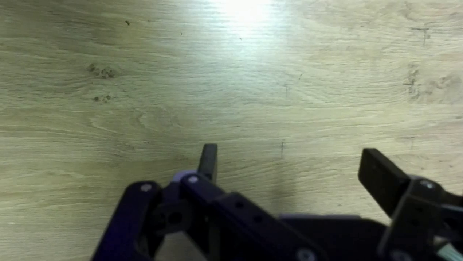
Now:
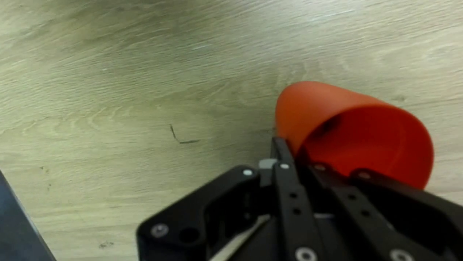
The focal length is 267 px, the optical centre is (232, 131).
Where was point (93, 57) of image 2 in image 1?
[1, 209]
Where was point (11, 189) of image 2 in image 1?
out of view
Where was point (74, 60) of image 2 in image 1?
out of view
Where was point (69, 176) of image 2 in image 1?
out of view
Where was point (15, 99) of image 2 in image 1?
out of view
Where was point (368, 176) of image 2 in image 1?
on the gripper
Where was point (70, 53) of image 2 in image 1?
out of view
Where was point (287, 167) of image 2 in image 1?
on the gripper
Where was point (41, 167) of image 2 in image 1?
out of view
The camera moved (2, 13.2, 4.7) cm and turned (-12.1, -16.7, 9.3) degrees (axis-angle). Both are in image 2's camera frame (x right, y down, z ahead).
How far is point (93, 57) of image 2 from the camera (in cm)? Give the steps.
In image 1: (1, 209)
Lens distortion: small
With the camera's turn undone = (1, 209) rotated by (12.1, 16.7, -9.3) degrees = (126, 166)
Parallax in y = 166 - 57 = 109 px
Pixels from centre = 166 - 131 = 35 px
Depth = (focal length * move down - pixels from centre * move ahead) / parallax = (267 * 13.2 - 35 * 4.7) / 109 = (3524.4 - 164.5) / 109 = 3359.9 / 109 = 30.8 cm
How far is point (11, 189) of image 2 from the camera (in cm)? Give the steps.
In image 1: out of view, so can't triangulate
Estimated depth ≈ 41.5 cm
